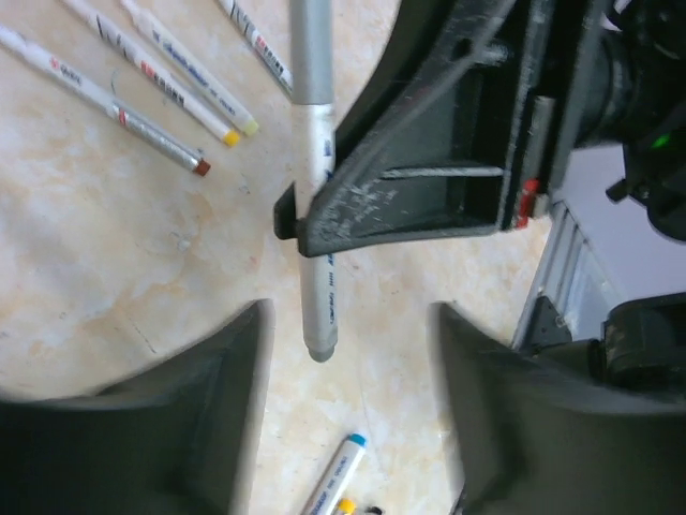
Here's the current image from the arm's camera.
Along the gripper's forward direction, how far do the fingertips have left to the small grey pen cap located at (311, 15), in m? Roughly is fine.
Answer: 0.04
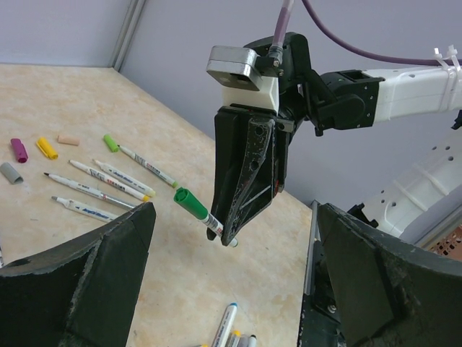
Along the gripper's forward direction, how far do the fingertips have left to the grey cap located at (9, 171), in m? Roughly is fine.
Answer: 0.14
